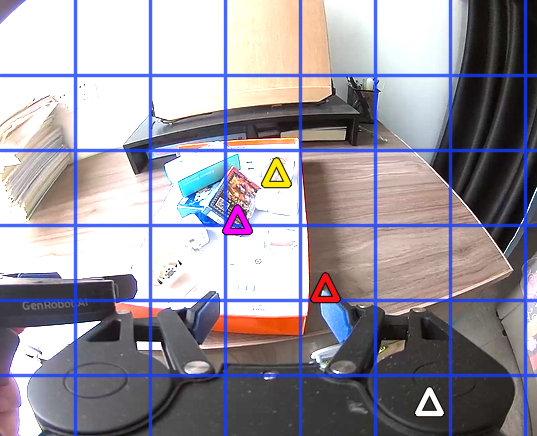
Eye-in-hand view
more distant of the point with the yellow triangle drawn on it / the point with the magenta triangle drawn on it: The point with the yellow triangle drawn on it
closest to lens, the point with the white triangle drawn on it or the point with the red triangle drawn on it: The point with the white triangle drawn on it
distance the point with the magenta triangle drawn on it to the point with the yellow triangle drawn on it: 0.103 m
